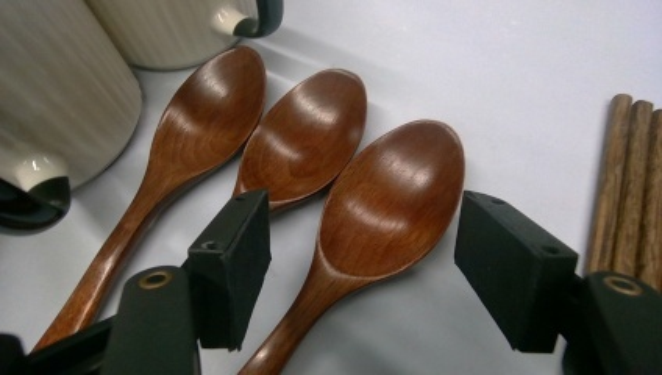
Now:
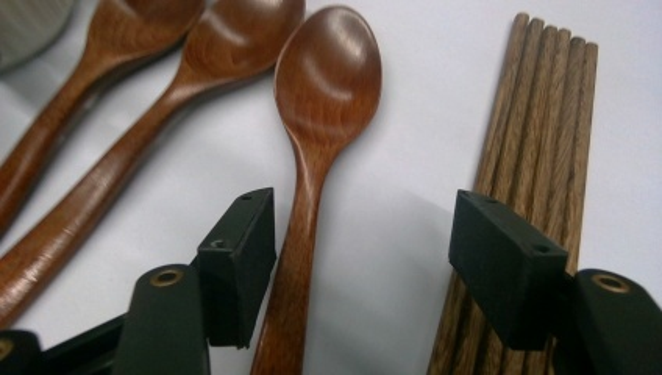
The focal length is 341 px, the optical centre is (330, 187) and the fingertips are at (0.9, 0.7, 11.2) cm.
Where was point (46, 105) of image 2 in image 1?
[113, 228]
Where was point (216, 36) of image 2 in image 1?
[270, 151]
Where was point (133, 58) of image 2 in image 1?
[192, 176]
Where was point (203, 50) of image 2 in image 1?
[259, 165]
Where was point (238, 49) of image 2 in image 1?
[295, 164]
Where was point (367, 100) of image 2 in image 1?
[431, 229]
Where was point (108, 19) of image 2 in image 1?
[169, 133]
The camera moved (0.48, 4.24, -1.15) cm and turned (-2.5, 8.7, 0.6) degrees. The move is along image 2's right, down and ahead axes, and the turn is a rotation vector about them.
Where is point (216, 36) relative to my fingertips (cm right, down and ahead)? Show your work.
In image 1: (270, 151)
Lens distortion: small
Corrected for the turn = (270, 151) rotated by (2.5, -8.7, -0.6) degrees = (214, 135)
Parallax in y = 135 − 36 = 99 px
Pixels from centre = 135 − 187 = -52 px
Depth = (focal length × move down − pixels from centre × move ahead) / parallax = (341 × 4.24 − (-52) × (-1.15)) / 99 = (1445.84 − 59.8) / 99 = 1386.04 / 99 = 14.0 cm
Right of the camera = (x − centre x) × depth / focal length = (216 − 330) × 14.0 / 341 = -4.7 cm
Down from the camera = (y − centre y) × depth / focal length = (36 − 187) × 14.0 / 341 = -6.2 cm
Offset = (right, down, depth) − fingertips = (-4.7, -6.2, 14.0) − (0.9, 0.7, 11.2) = (-5.6, -6.9, 2.8) cm
Between the fingers? no
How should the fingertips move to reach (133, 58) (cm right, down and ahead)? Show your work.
In image 1: (192, 176)
Lens distortion: small
Corrected for the turn = (192, 176) rotated by (2.5, -8.7, -0.6) degrees = (127, 161)
Parallax in y = 161 − 58 = 103 px
Pixels from centre = 161 − 187 = -26 px
Depth = (focal length × move down − pixels from centre × move ahead) / parallax = (341 × 4.24 − (-26) × (-1.15)) / 103 = (1445.84 − 29.9) / 103 = 1415.94 / 103 = 13.7 cm
Right of the camera = (x − centre x) × depth / focal length = (133 − 330) × 13.7 / 341 = -7.9 cm
Down from the camera = (y − centre y) × depth / focal length = (58 − 187) × 13.7 / 341 = -5.2 cm
Offset = (right, down, depth) − fingertips = (-7.9, -5.2, 13.7) − (0.9, 0.7, 11.2) = (-8.8, -5.9, 2.5) cm
Between the fingers? no
